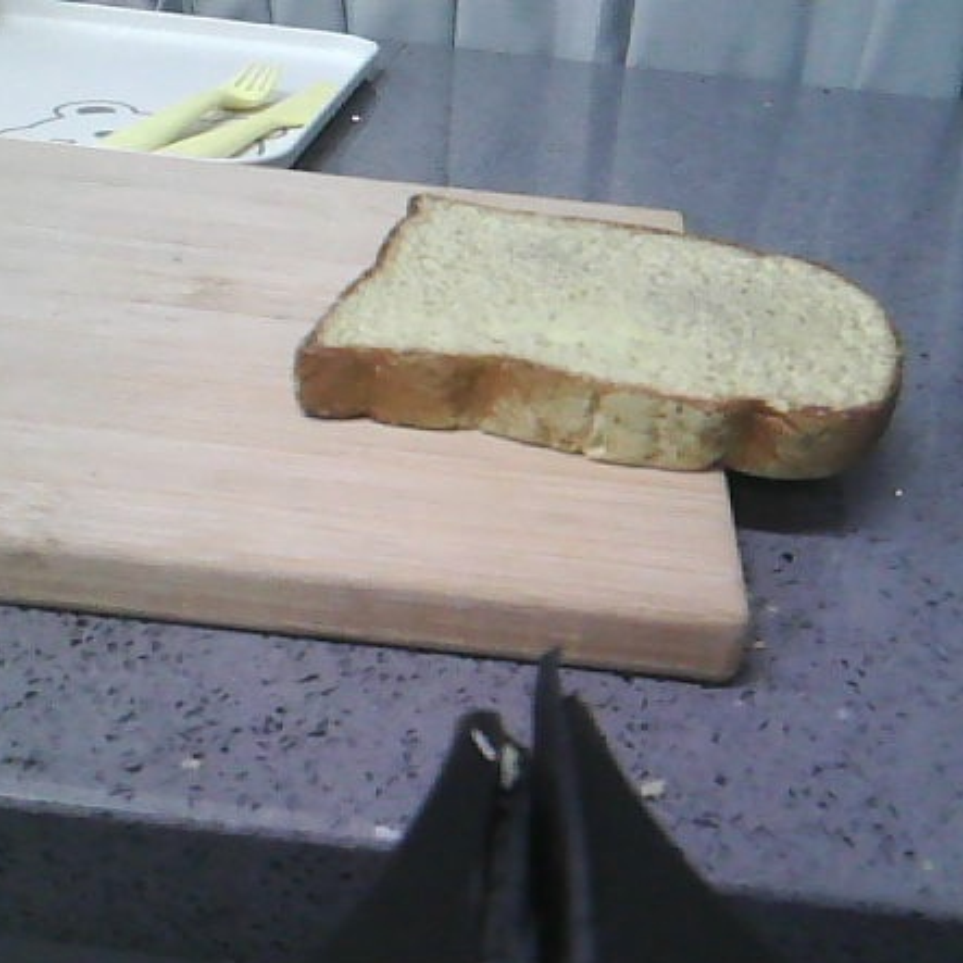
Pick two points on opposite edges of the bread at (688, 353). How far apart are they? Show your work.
True size ~ 13.7 cm
Endpoints: (338, 300), (898, 386)
Size in pixels = sqrt((898 - 338)**2 + (386 - 300)**2) = 567 px
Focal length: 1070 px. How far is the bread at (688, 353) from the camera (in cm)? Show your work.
Distance from the camera = focal length * true size / size in pixels = 1070 * 13.7 / 567 = 25.9 cm
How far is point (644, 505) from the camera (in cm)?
23.3
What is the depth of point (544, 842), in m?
0.090
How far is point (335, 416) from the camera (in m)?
0.250
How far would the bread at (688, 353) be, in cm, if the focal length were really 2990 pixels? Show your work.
Distance from the camera = focal length * true size / size in pixels = 2990 * 13.7 / 567 = 72.2 cm
